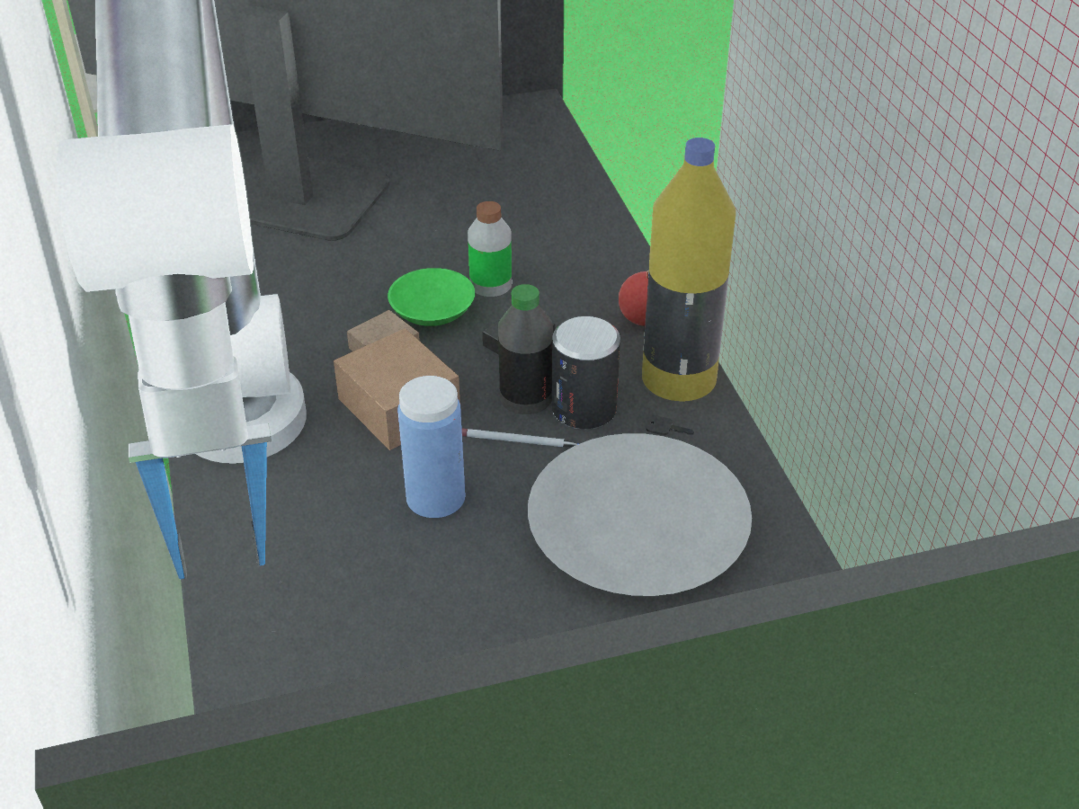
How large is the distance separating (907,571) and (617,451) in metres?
0.802

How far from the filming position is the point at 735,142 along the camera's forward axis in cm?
218.4

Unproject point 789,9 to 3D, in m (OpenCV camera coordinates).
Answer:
(0.359, -0.567, 1.897)

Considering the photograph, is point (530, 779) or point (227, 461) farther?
point (227, 461)

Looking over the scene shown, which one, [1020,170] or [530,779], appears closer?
[530,779]

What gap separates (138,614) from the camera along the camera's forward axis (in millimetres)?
1606

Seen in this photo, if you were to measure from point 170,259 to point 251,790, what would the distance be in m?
0.442

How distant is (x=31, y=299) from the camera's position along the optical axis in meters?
1.240

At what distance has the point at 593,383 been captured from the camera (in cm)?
144.0

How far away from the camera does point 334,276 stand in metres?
1.707

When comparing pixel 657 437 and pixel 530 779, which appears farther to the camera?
pixel 657 437

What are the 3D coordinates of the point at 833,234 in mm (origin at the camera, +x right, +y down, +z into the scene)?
(420, -244, 1893)

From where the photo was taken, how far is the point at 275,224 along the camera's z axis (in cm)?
178.0

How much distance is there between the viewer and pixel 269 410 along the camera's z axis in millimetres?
1461

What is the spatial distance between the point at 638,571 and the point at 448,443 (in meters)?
0.230

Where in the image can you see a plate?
[639,514]

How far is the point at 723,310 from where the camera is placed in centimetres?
147.0

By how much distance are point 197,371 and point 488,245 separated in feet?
2.265
